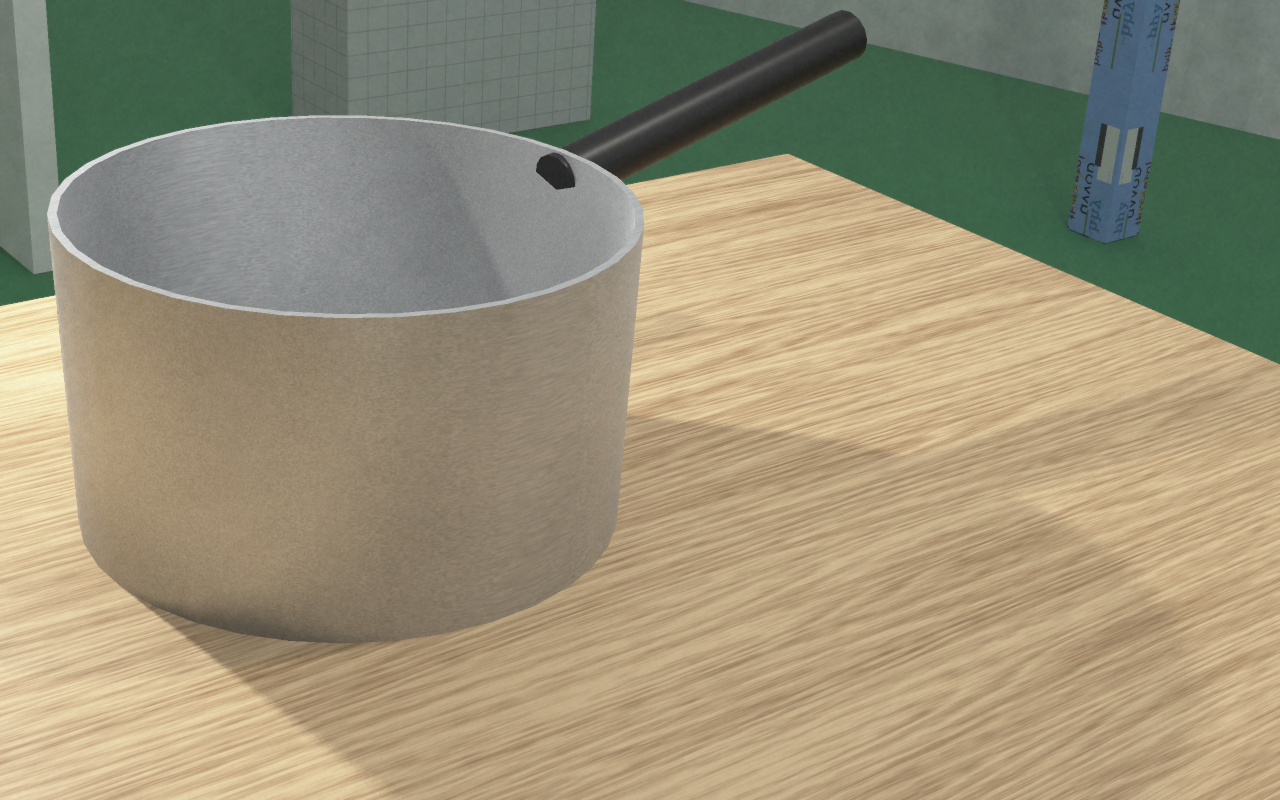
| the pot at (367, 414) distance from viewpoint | 59.3 centimetres |
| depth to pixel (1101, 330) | 90.7 centimetres |
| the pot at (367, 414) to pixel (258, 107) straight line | 303.7 centimetres |
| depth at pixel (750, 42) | 413.8 centimetres |
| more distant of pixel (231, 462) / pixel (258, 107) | pixel (258, 107) |
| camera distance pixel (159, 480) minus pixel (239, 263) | -14.3 centimetres |
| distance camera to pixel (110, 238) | 70.4 centimetres |
